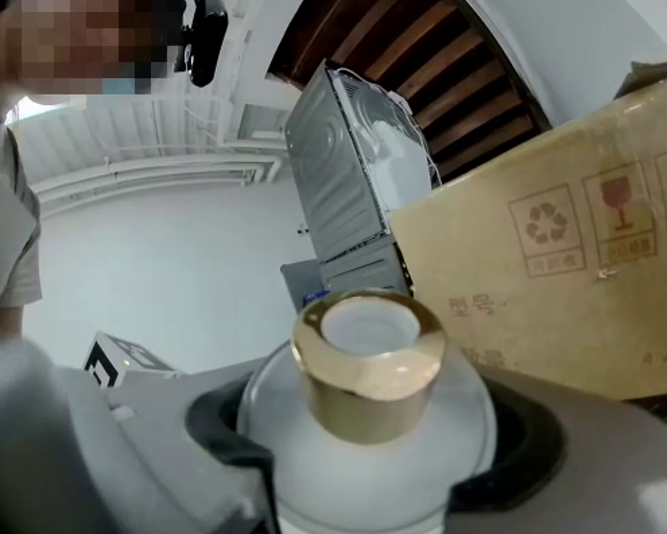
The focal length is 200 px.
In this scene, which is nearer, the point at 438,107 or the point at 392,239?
the point at 392,239

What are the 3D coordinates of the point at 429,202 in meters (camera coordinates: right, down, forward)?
(0.099, -0.067, 0.190)

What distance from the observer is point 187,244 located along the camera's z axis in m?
1.961

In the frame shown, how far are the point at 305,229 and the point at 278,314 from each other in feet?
3.683

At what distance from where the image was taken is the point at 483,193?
0.141 meters

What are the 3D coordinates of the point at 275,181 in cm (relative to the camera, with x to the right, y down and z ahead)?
(-80.3, -113.6, 261.8)

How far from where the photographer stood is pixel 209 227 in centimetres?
210.4

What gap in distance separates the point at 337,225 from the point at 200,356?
1.933m

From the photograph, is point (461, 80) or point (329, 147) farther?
point (461, 80)

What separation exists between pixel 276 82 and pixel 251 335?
7.605 feet

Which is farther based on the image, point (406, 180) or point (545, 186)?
point (406, 180)

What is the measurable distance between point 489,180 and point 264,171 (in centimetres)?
271.6

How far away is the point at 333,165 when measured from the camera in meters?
0.771

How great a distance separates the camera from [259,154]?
2063mm

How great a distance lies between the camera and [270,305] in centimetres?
223.1

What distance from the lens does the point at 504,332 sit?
16.1 cm

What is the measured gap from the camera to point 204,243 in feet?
6.710

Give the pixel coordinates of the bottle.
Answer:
(368, 434)
